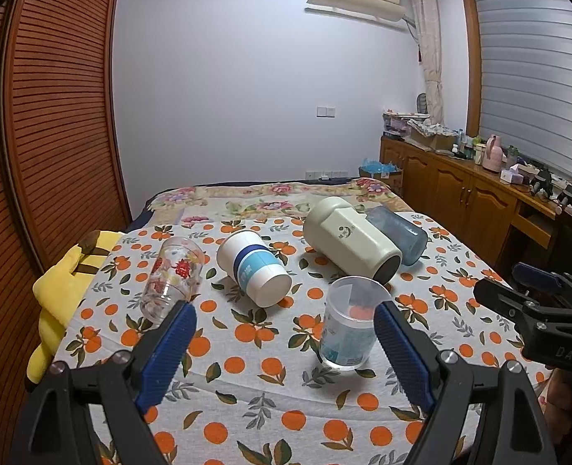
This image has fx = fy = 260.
[request] nearer the camera? the orange-print tablecloth at pixel <247, 379> or the spot at <471, 272>
Answer in JSON.
[reply] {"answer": "orange-print tablecloth at pixel <247, 379>"}
[request] Taking depth into account, what's the distance between the spot at <471, 272> and the orange-print tablecloth at pixel <247, 379>? In metres, please. Answer in JSON.
[reply] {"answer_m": 0.392}
[request] which one closer to camera, the spot at <362, 125> or the spot at <123, 150>? Answer in JSON.
[reply] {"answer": "spot at <123, 150>"}
[request] camera to the spot at <144, 63> distance pls
In metres, please. Answer in JSON.
[reply] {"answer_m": 1.553}
[request] I want to know how far the spot at <232, 389> is from the spot at <362, 125>. In metres, please. Answer in JSON.
[reply] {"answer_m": 2.435}
[request] Checking: how far is the spot at <123, 150> from the spot at <144, 63>? In metres, please. Answer in JSON.
[reply] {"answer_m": 0.802}
[request] Report the depth value at the spot at <351, 421>. In metres, please. Answer in JSON.
[reply] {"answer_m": 0.172}
[request] The spot at <232, 389> is how far from the camera? In metres, please. Answer in JSON.
[reply] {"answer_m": 0.199}
